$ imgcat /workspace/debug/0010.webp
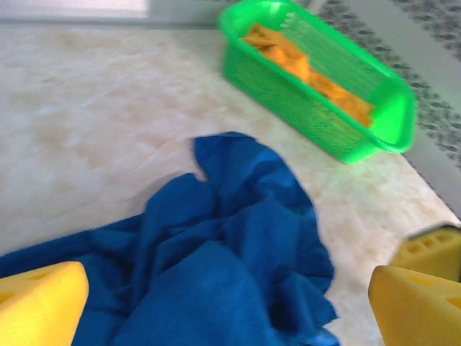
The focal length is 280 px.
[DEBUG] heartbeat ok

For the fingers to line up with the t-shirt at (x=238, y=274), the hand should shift 0.9 cm right.
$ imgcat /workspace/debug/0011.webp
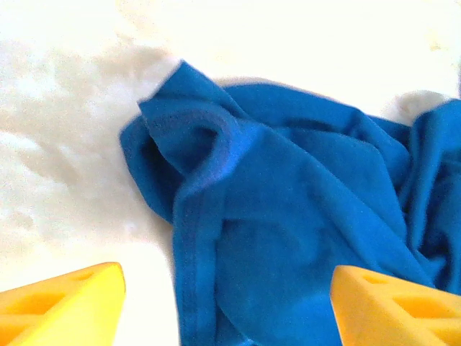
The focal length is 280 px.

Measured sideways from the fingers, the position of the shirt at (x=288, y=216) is 2.9 cm right.
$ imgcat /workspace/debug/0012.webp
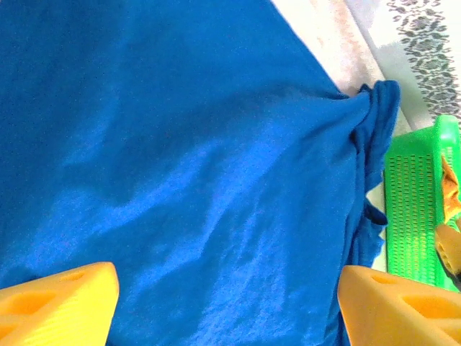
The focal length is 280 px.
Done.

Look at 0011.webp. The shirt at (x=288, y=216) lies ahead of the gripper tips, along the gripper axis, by 4.6 cm.
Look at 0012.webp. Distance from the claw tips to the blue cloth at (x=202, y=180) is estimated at 13.8 cm.
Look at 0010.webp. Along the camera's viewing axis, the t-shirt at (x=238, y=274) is 23.2 cm out.
